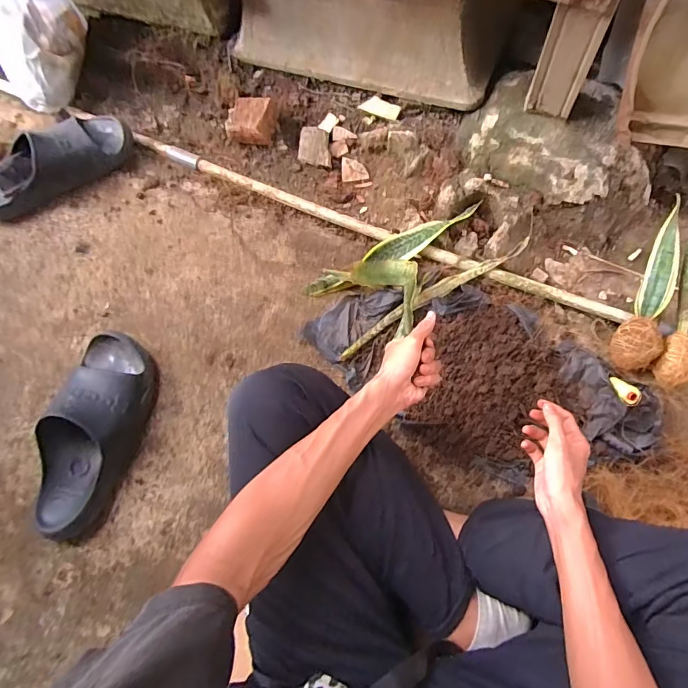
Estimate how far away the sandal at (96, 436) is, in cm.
64.9
